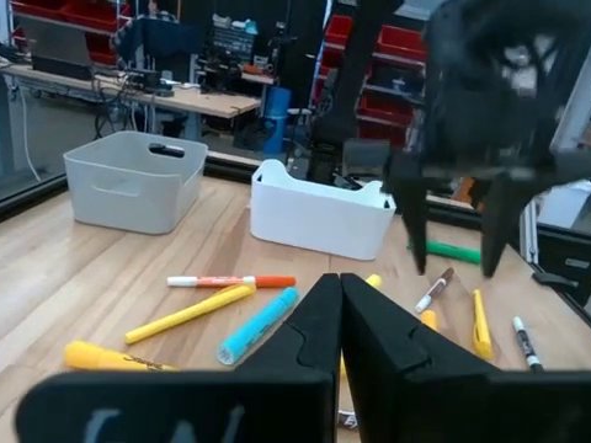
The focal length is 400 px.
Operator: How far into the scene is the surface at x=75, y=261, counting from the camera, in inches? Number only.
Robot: 16.7
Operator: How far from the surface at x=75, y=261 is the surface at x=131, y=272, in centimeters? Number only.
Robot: 6.0
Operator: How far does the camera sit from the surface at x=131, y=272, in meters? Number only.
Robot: 0.425
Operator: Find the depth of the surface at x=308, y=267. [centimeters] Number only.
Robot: 50.1
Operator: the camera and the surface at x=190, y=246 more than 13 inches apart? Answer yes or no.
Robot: Yes
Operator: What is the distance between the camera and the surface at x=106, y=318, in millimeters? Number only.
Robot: 353
